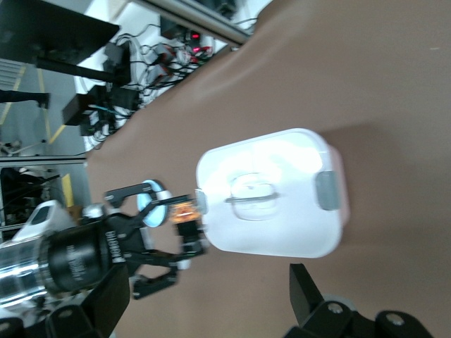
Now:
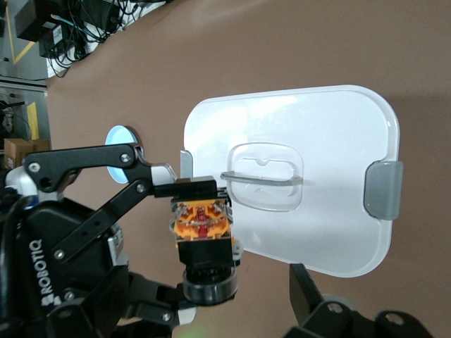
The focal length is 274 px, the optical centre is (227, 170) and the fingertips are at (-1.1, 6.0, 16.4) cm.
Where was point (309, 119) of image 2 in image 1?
[275, 153]
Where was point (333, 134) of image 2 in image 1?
[291, 161]
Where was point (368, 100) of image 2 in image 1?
[305, 136]
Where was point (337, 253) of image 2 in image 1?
[308, 241]
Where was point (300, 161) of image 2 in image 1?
[275, 182]
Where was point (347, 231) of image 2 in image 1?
[310, 223]
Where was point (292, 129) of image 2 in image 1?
[266, 161]
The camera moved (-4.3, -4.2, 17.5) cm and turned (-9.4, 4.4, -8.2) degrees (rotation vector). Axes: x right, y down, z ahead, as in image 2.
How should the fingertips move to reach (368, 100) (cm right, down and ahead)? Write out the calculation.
In image 1: (305, 136)
Lens distortion: small
Without the rotation = (305, 136) rotated by (9.4, -4.4, 8.2) degrees = (292, 101)
Parallax in x = 292 - 368 = -76 px
Pixels from centre = 292 - 227 = 65 px
Depth = (focal length · move right - pixels from centre · move ahead) / parallax = (274 · (-4.3) - 65 · 17.5) / (-76) = (-1178.2 - 1137.5) / (-76) = -2315.7 / (-76) = 30.5 cm
Right of the camera ≈ 16.0 cm
Down from the camera ≈ -7.9 cm
Offset = (right, down, depth) - fingertips = (16.0, -7.9, 30.5) - (-1.1, 6.0, 16.4) = (17.1, -13.9, 14.1) cm
Would the fingertips close on that exact spot? no
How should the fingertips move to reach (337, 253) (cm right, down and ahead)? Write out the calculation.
In image 1: (308, 241)
Lens distortion: small
Without the rotation = (308, 241) rotated by (9.4, -4.4, 8.2) degrees = (276, 203)
Parallax in x = 276 - 337 = -61 px
Pixels from centre = 276 - 227 = 49 px
Depth = (focal length · move right - pixels from centre · move ahead) / parallax = (274 · (-4.3) - 49 · 17.5) / (-61) = (-1178.2 - 857.5) / (-61) = -2035.7 / (-61) = 33.4 cm
Right of the camera ≈ 13.6 cm
Down from the camera ≈ 10.3 cm
Offset = (right, down, depth) - fingertips = (13.6, 10.3, 33.4) - (-1.1, 6.0, 16.4) = (14.7, 4.3, 17.0) cm
Would the fingertips close on that exact spot? no
